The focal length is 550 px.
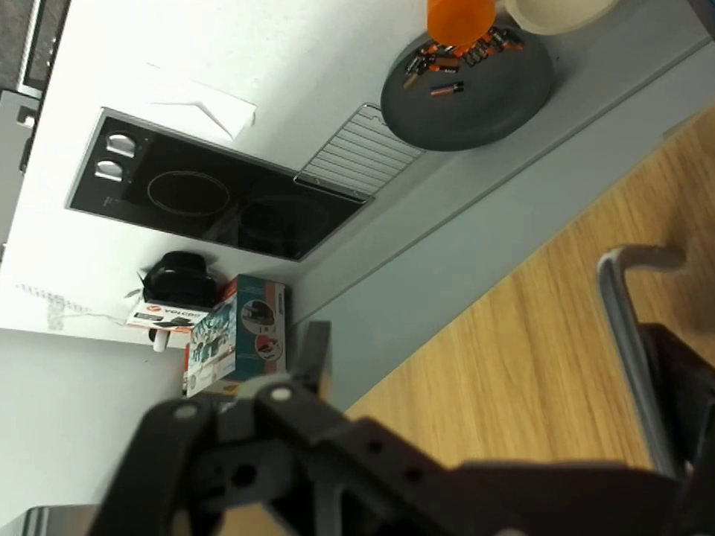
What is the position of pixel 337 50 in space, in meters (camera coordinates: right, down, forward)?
(-0.028, -0.304, 0.762)

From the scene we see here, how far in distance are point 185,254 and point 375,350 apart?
0.492m

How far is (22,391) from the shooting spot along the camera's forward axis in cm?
155.8

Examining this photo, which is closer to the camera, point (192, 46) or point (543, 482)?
point (543, 482)

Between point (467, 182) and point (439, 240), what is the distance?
0.118 metres

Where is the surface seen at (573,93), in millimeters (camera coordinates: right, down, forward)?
(323, -262, 810)

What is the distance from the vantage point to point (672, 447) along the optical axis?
0.132m

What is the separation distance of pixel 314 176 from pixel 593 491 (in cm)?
97.0

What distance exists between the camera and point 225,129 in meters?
0.893

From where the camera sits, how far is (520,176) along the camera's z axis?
0.871m

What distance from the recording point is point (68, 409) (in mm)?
1584

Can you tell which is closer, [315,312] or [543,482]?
[543,482]

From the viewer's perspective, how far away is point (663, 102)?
0.690 meters

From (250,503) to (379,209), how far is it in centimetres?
103.6

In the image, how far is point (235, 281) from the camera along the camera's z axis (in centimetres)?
134.6

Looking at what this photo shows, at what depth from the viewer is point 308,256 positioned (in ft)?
4.278

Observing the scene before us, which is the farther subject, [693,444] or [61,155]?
[61,155]
